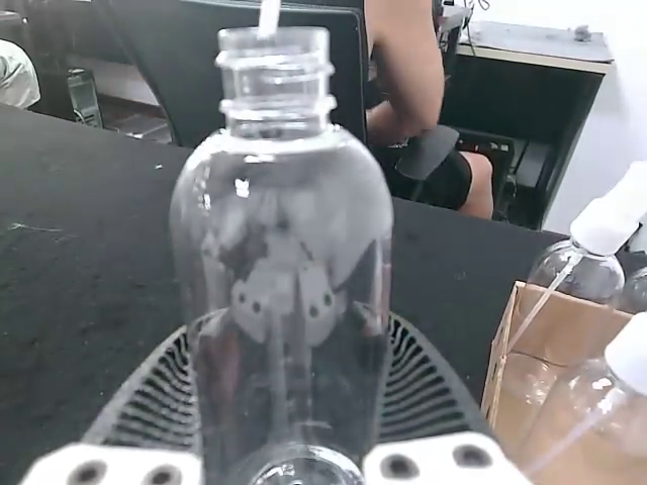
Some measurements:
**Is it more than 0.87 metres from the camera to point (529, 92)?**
yes

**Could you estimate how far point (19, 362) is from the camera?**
approx. 0.31 metres

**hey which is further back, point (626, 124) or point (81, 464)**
point (626, 124)

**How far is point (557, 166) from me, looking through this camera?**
approx. 2.01 metres

